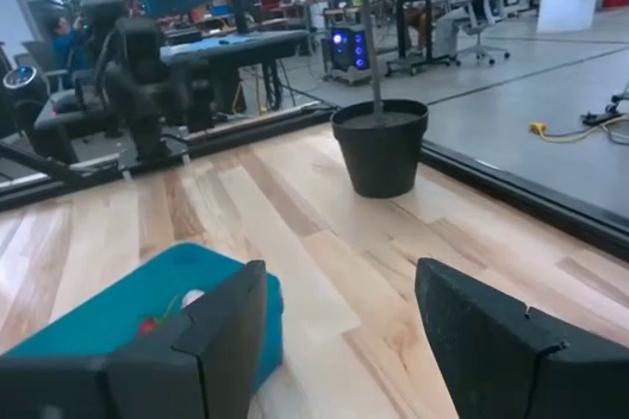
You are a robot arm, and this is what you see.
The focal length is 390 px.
shift to point the jaws at the tupperware near column 150, row 311	13.9 centimetres to the left; 13.8 centimetres down
forward gap from the fingertips along the gripper's pointing direction to the tupperware near column 150, row 311	17.2 centimetres
